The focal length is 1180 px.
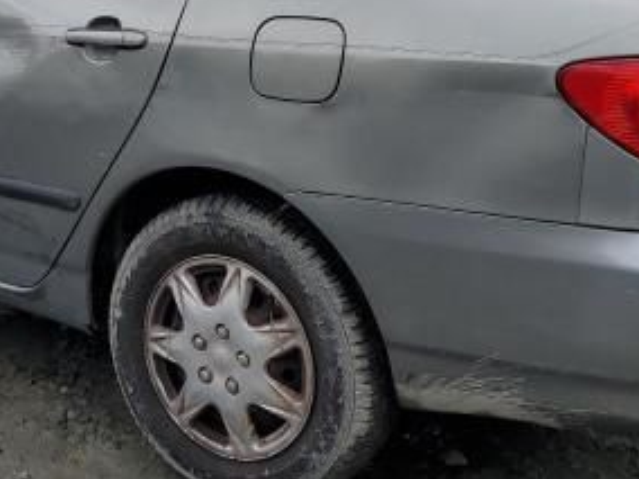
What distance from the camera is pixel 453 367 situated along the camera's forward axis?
7.85 feet

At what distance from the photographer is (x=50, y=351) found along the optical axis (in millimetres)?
3555

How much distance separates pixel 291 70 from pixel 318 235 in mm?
354

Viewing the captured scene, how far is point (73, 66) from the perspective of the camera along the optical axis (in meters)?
2.70

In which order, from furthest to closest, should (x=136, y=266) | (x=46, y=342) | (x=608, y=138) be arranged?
(x=46, y=342)
(x=136, y=266)
(x=608, y=138)

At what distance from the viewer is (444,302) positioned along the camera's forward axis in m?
2.34

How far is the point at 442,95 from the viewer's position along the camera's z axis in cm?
226

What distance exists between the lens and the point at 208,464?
2.74 metres

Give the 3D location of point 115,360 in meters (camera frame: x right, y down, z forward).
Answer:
(-0.49, 0.29, 2.83)

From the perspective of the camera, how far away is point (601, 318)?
2.21 meters

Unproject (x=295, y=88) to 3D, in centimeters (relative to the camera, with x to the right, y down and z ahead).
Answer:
(-5, -31, 240)

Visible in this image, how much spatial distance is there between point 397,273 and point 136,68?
0.76 m

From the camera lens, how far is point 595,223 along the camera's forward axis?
2.19 metres

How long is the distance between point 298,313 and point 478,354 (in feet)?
1.29

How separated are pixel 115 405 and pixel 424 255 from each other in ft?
4.14

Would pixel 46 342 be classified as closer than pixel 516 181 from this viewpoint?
No

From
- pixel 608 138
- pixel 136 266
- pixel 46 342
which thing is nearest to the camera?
pixel 608 138

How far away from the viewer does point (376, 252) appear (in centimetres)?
237

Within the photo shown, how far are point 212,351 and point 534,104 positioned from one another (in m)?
0.93

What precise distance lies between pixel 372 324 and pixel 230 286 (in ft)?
1.08

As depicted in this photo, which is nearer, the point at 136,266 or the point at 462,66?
the point at 462,66

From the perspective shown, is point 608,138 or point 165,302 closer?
point 608,138

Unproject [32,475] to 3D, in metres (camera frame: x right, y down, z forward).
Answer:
(-0.70, 0.58, 2.85)
